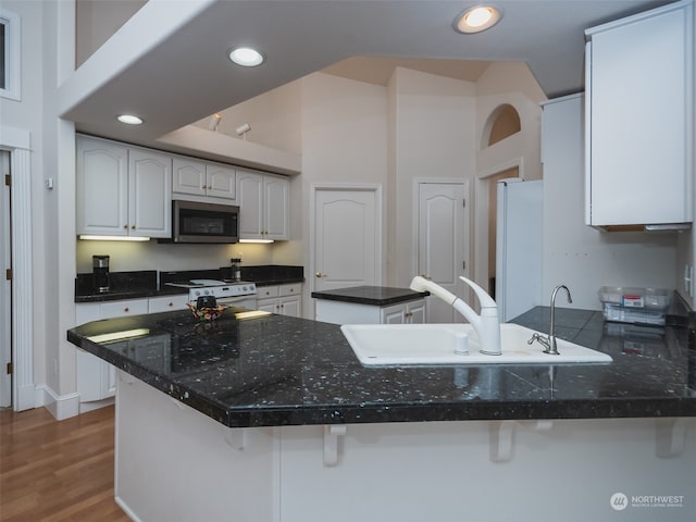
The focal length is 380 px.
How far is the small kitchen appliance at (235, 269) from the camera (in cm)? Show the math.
Edges: (235, 257), (235, 281)
Actual span: about 27.7 cm
Apparent span = 281 - 257 = 24 px
Distance from the camera = focal length * actual span / apparent span = 380 * 27.7 / 24 = 438.6 cm
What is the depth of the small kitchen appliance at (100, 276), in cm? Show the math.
Edges: (101, 255), (101, 293)
Actual span: about 31.2 cm
Apparent span = 293 - 255 = 38 px
Distance from the camera = focal length * actual span / apparent span = 380 * 31.2 / 38 = 312.0 cm
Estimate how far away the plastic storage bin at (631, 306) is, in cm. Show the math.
Edges: (599, 299), (671, 302)
Actual span: about 33.2 cm
Apparent span = sqrt((671 - 599)^2 + (302 - 299)^2) = 72 px
Distance from the camera = focal length * actual span / apparent span = 380 * 33.2 / 72 = 175.2 cm
